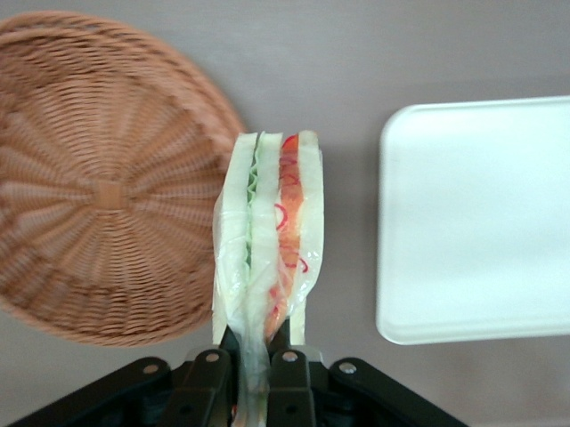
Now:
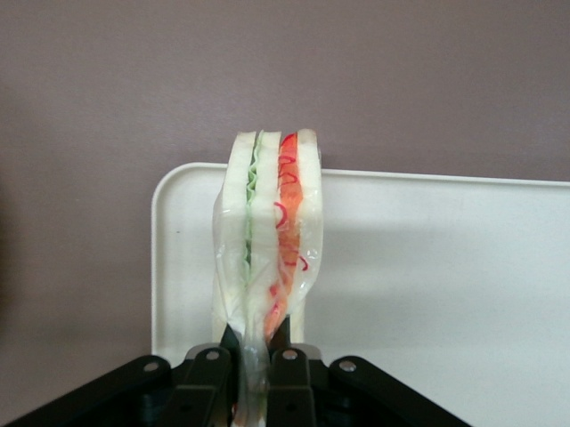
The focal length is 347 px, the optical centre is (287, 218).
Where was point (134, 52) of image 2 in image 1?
[361, 16]
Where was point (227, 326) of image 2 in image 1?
on the gripper
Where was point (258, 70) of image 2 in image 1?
[460, 20]
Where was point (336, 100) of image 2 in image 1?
[521, 39]
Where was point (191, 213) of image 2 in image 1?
[404, 144]
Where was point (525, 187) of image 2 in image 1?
out of view
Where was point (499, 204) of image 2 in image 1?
out of view
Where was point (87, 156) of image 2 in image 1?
[325, 107]
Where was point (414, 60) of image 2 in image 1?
out of view
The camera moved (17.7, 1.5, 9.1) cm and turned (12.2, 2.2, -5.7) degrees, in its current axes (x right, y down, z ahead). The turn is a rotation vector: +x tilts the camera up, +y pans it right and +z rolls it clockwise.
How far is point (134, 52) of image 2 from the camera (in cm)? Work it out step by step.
In image 1: (361, 16)
Lens distortion: small
Corrected for the turn = (361, 16) rotated by (-12.2, -2.2, 5.7) degrees = (356, 113)
Disparity in x = 356 - 134 = 222 px
Pixels from centre = 356 - 287 = 69 px
Depth = (focal length * move right - pixels from centre * move ahead) / disparity = (347 * 17.7 - 69 * 9.1) / 222 = (6141.9 - 627.9) / 222 = 5514 / 222 = 24.8 cm
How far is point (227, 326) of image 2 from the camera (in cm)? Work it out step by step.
In image 1: it moves with the camera, so can't triangulate
Estimated depth ≈ 13.9 cm
